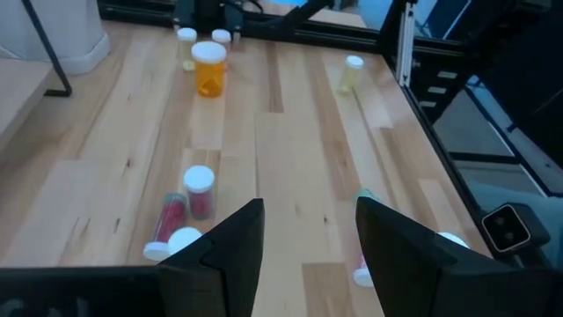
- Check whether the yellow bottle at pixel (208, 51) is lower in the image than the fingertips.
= no
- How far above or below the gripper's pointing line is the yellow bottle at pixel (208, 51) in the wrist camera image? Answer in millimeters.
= 64 up
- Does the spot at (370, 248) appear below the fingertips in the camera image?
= yes
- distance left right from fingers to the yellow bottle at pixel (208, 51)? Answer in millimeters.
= 114 left
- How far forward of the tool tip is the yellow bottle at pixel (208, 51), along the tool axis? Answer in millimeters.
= 313
